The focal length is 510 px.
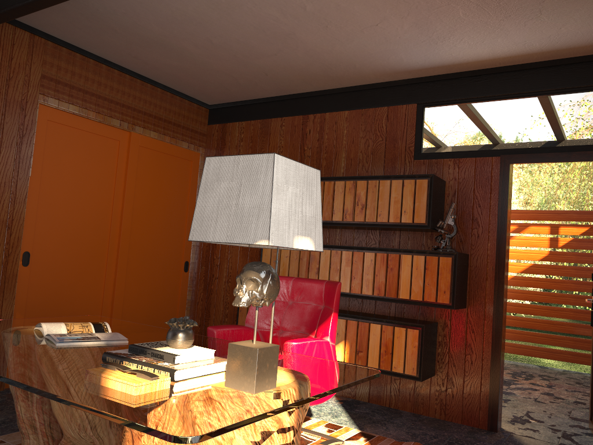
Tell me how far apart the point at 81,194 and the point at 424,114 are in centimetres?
281

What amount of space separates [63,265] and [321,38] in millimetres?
2595

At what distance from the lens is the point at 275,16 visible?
127 inches

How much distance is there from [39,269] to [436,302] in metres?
2.91

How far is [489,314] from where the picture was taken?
142 inches

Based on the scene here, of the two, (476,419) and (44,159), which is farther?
(44,159)

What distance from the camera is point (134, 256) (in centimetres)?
455

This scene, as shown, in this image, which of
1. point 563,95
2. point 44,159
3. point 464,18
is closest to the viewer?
point 464,18

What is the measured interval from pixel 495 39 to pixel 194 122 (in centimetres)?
292

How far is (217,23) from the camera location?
11.1 ft

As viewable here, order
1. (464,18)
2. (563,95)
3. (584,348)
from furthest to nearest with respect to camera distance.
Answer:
(584,348), (563,95), (464,18)

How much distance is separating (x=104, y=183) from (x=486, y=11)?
3.15 metres

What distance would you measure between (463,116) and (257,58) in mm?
1626

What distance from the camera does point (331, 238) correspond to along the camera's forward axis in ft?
14.3

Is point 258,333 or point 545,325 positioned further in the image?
point 545,325

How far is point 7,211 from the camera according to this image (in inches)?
141

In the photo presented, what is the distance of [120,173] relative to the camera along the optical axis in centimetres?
442

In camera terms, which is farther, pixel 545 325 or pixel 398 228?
pixel 545 325

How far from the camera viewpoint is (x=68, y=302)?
4.05 meters

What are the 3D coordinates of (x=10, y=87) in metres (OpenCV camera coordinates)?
(-1.99, -0.94, 3.58)

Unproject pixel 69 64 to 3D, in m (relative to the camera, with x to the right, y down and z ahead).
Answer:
(-1.75, -1.21, 3.95)

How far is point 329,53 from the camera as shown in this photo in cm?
373

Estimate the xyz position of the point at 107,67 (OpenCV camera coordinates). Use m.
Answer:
(-1.56, -1.28, 4.24)
